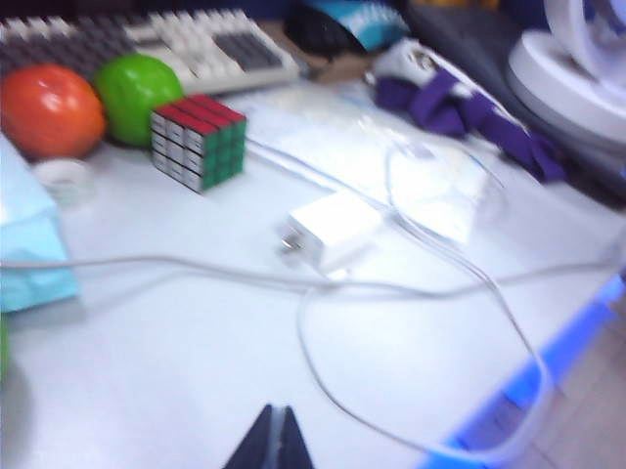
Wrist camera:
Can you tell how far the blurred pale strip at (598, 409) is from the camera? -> 1.176 metres
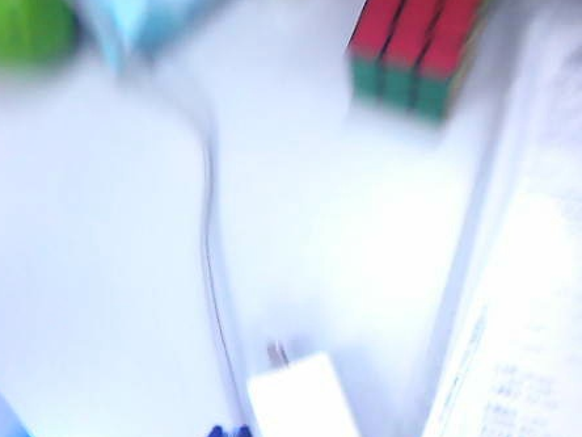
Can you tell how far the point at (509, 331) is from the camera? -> 0.300 metres
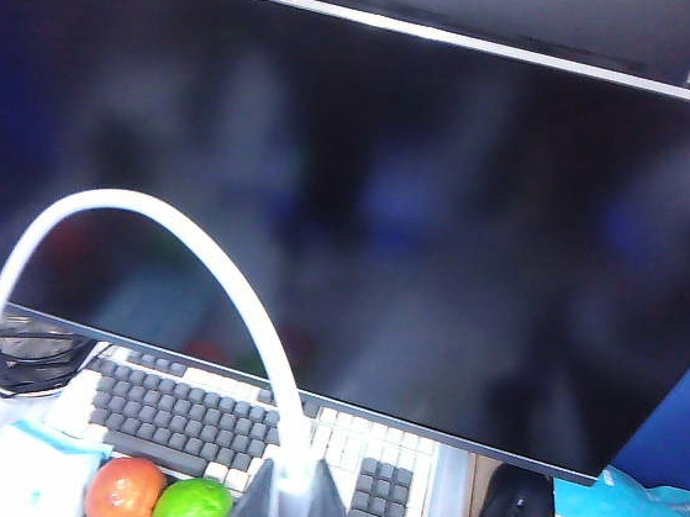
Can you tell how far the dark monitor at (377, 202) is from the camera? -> 0.390 metres
